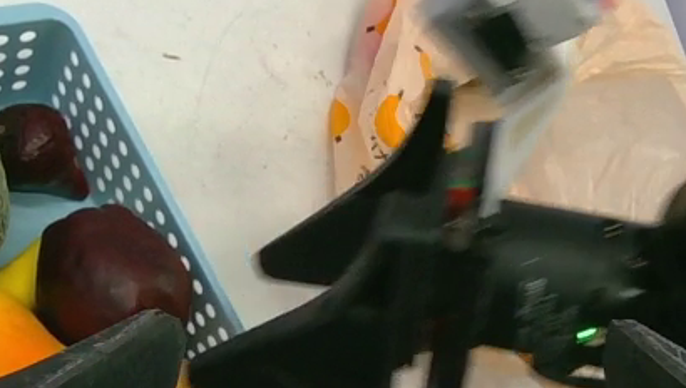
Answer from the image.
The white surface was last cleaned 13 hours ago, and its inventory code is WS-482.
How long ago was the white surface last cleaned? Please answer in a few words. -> 13 hours ago
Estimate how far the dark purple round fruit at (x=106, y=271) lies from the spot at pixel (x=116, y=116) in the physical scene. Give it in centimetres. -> 9.4
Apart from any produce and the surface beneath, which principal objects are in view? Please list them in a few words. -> Blue basket, printed bag, black robotic device
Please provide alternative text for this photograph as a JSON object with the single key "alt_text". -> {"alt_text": "A black robotic device extends over a white surface between a perforated blue basket of produce and a translucent bag with an orange print."}
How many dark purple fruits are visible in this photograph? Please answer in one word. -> Two
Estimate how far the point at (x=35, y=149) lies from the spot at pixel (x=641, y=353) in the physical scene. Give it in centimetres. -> 37.8
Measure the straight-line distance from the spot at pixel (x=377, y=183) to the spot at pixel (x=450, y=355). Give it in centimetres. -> 8.9
